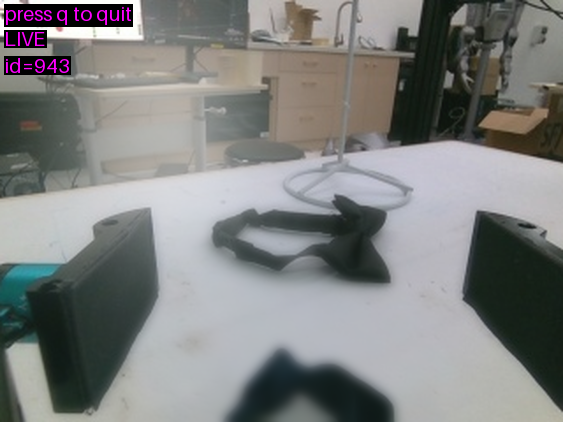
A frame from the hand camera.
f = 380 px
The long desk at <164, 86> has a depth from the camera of 4.7 feet.
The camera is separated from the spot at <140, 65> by 7.6 feet.
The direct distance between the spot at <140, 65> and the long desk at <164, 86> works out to 3.5 feet.
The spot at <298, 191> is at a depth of 1.4 feet.
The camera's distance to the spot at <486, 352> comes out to 0.6 feet.
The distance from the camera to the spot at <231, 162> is 4.7 feet.
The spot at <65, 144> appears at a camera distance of 8.0 feet.
